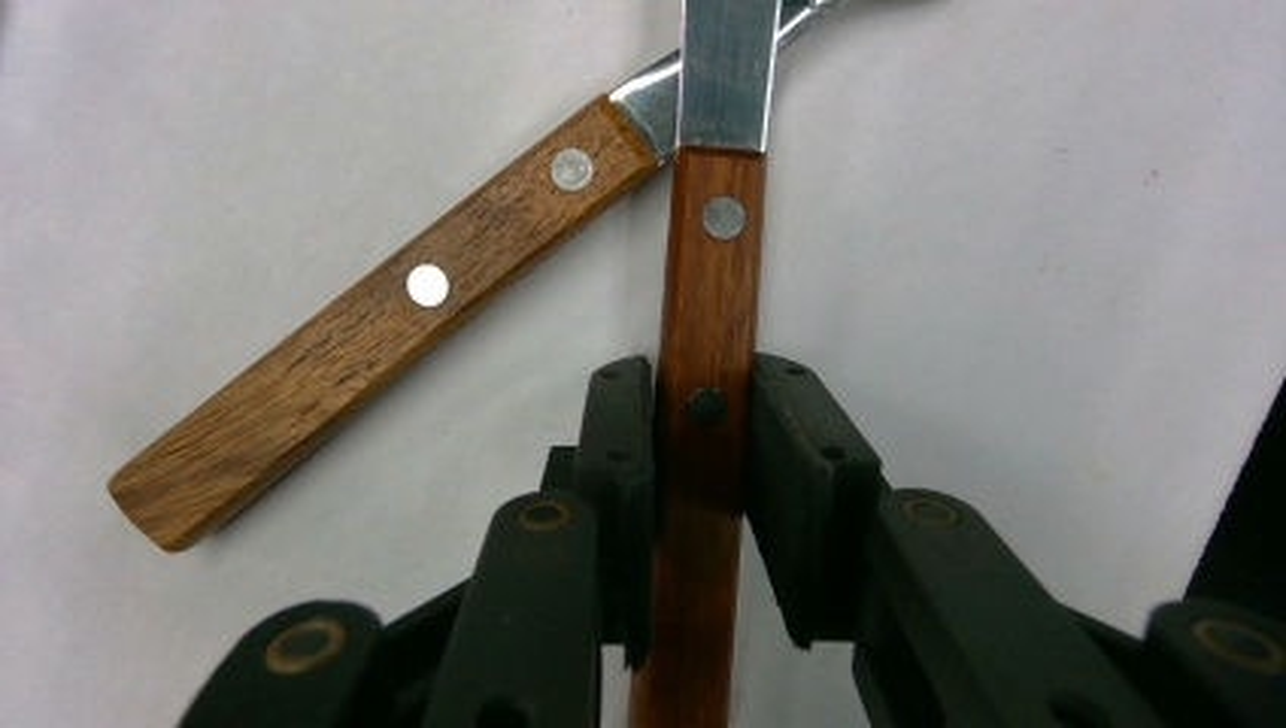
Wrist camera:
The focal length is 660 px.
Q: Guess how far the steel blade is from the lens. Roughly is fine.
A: 9 cm
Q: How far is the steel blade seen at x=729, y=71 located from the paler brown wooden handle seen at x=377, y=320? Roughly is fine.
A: 6 cm
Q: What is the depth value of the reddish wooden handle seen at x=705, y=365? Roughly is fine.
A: 9 cm
